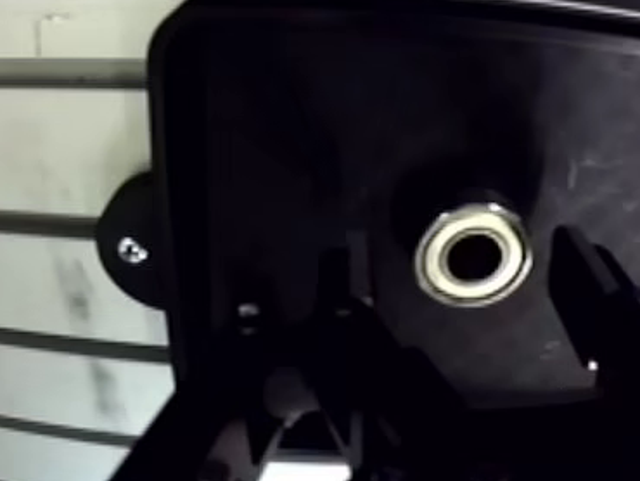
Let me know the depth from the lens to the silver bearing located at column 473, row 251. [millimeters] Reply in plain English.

The estimated depth of the silver bearing located at column 473, row 251 from the camera is 185 millimeters.

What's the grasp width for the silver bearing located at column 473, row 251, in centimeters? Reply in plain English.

Side to side, the width of the silver bearing located at column 473, row 251 is about 3.2 centimeters.

